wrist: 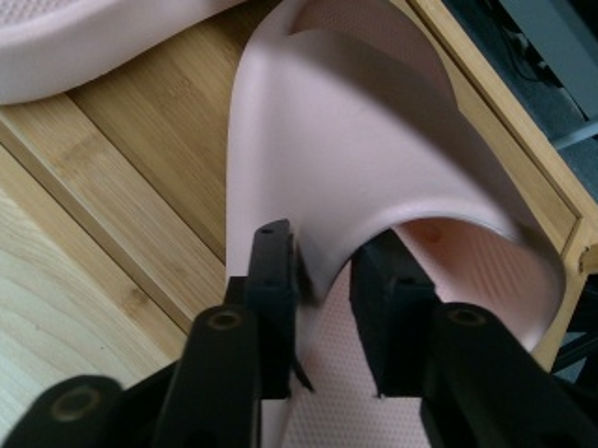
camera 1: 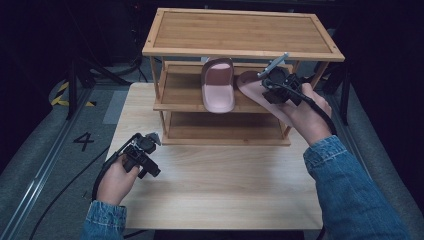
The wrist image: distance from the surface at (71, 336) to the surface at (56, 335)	0.010 m.
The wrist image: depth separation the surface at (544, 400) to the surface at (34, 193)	0.236 m.
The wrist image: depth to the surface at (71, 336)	0.280 m.
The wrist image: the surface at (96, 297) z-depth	0.292 m.
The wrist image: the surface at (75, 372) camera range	0.276 m.
